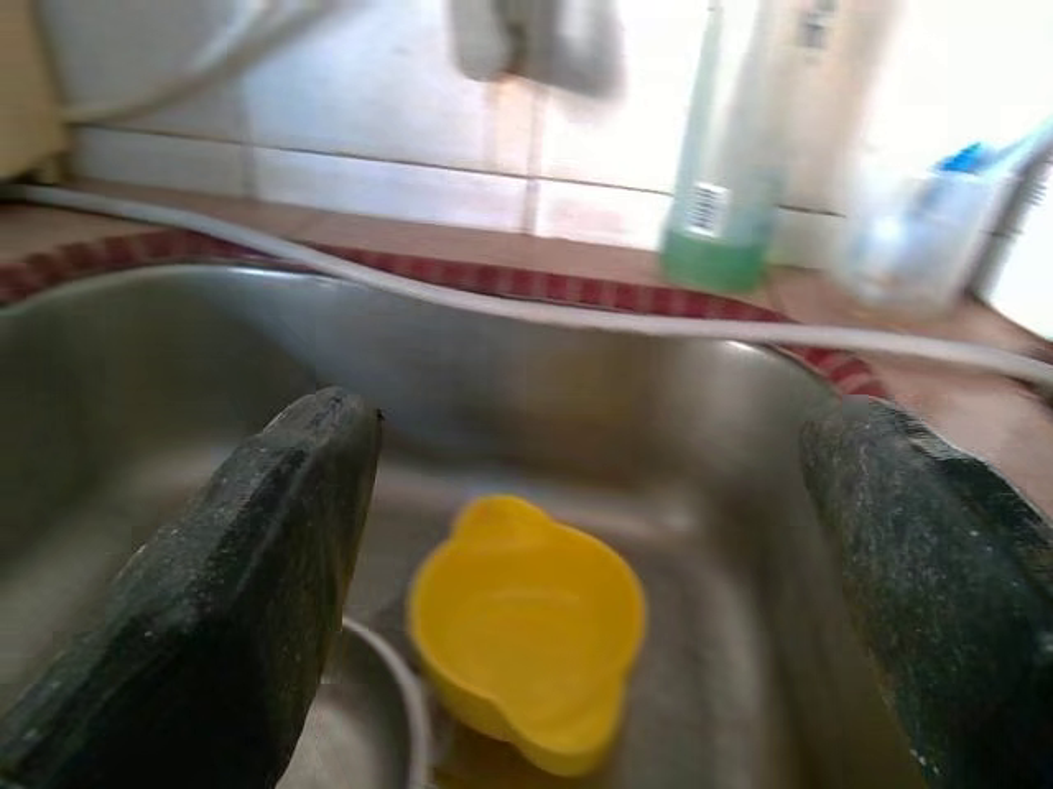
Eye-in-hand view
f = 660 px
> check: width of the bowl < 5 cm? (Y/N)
N
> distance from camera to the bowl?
32.6 cm
